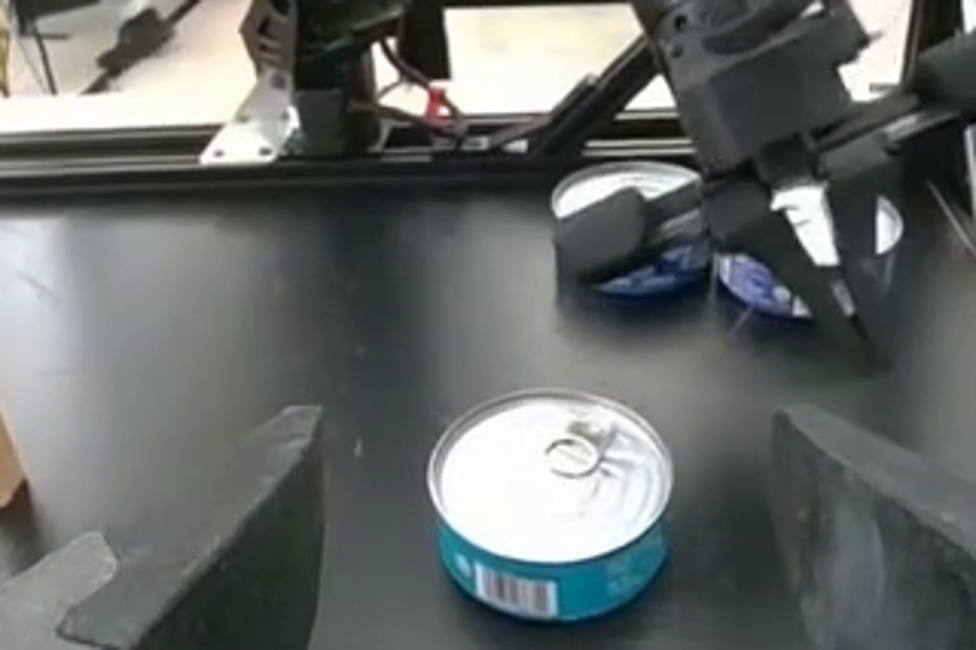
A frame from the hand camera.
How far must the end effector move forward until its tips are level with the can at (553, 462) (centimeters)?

21.5 centimetres

